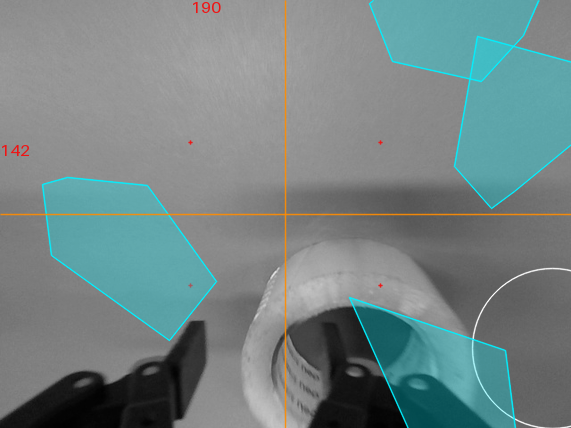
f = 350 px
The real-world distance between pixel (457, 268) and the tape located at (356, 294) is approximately 8.8 centimeters.
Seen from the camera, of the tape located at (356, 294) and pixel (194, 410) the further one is pixel (194, 410).
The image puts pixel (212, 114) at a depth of 19.3 centimeters.
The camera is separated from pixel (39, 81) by 20.1 centimeters.
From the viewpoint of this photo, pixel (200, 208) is 20.6 centimeters away.
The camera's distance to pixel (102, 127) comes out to 20.2 centimeters.
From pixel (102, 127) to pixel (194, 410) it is 19.7 centimeters.
